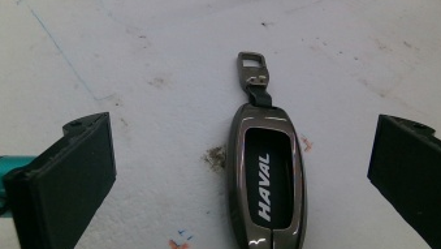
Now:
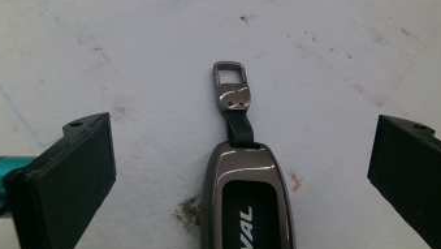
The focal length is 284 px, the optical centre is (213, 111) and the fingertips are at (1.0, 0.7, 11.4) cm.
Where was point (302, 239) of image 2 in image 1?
[311, 185]
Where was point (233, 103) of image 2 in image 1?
[255, 80]
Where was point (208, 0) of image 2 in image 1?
[234, 9]
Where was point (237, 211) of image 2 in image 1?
[256, 155]
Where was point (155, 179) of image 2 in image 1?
[187, 131]
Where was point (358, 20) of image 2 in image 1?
[364, 32]
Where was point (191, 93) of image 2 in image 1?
[219, 73]
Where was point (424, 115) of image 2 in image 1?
[423, 107]
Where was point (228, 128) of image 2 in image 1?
[250, 97]
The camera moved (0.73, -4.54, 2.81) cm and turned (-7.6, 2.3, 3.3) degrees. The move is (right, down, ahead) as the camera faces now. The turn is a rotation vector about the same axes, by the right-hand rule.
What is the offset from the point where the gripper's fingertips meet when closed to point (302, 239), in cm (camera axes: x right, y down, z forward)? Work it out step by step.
Match in image 1: (311, 185)
Lens distortion: small
With the camera's turn undone = (311, 185) rotated by (7.6, -2.3, -3.3) degrees = (299, 140)
Shift in y = 140 − 239 = -99 px
Pixels from centre = 140 − 111 = 29 px
Depth = (focal length × move down − pixels from centre × move ahead) ÷ shift = (284 × (-4.54) − 29 × 2.81) ÷ (-99) = (-1289.36 − 81.49) ÷ (-99) = -1370.85 ÷ (-99) = 13.8 cm
Right of the camera = (x − centre x) × depth ÷ focal length = (302 − 213) × 13.8 ÷ 284 = 4.3 cm
Down from the camera = (y − centre y) × depth ÷ focal length = (239 − 111) × 13.8 ÷ 284 = 6.2 cm
Offset = (right, down, depth) − fingertips = (4.3, 6.2, 13.8) − (1.0, 0.7, 11.4) = (3.3, 5.5, 2.4) cm
Between the fingers? no
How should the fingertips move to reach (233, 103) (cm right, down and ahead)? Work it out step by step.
Match in image 1: (255, 80)
Lens distortion: small
With the camera's turn undone = (255, 80) rotated by (7.6, -2.3, -3.3) degrees = (241, 39)
Shift in y = 39 − 103 = -64 px
Pixels from centre = 39 − 111 = -72 px
Depth = (focal length × move down − pixels from centre × move ahead) ÷ shift = (284 × (-4.54) − (-72) × 2.81) ÷ (-64) = (-1289.36 − (-202.32)) ÷ (-64) = -1087.04 ÷ (-64) = 17.0 cm
Right of the camera = (x − centre x) × depth ÷ focal length = (233 − 213) × 17.0 ÷ 284 = 1.2 cm
Down from the camera = (y − centre y) × depth ÷ focal length = (103 − 111) × 17.0 ÷ 284 = -0.5 cm
Offset = (right, down, depth) − fingertips = (1.2, -0.5, 17.0) − (1.0, 0.7, 11.4) = (0.2, -1.2, 5.6) cm
Between the fingers? no
